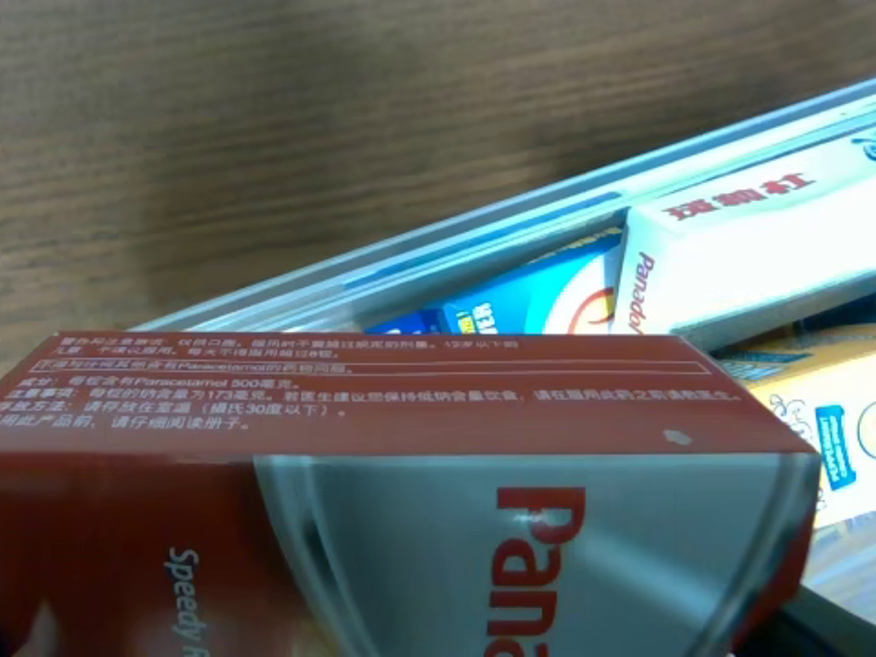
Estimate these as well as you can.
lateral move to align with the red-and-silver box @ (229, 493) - Left 11 millimetres.
